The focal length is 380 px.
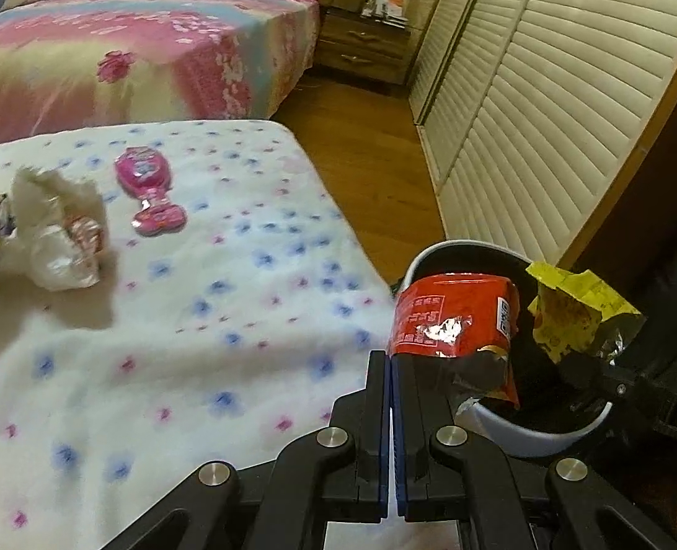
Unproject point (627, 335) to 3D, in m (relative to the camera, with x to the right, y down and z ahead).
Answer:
(0.149, 0.034, 0.156)

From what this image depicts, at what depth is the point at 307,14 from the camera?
5.043ft

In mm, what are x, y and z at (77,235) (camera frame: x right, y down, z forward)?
(-139, -19, 167)

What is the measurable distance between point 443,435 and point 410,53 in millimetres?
2663

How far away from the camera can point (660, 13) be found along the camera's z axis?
1.137ft

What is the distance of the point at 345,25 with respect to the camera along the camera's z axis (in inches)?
74.21

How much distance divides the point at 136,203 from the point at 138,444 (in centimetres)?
16.9

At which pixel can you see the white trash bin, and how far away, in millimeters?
[534,438], 197 millimeters

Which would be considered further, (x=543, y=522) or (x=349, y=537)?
(x=349, y=537)

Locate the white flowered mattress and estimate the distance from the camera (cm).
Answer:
[137, 367], 16.2 cm

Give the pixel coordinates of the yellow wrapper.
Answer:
[577,311]

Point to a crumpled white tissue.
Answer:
[56, 224]

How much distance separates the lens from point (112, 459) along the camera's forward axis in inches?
5.06

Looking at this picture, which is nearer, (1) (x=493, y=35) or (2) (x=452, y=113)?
(1) (x=493, y=35)

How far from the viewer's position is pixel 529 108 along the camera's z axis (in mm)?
804

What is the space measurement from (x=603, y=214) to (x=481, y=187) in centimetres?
57.3

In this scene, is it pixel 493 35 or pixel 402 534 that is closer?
pixel 402 534

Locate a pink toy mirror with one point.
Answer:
(146, 193)

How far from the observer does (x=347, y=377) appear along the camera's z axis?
18.8 cm

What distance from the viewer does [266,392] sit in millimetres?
173

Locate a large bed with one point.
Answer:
(75, 69)

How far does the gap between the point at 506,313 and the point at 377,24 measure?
2.295 metres

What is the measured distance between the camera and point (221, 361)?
0.176 metres
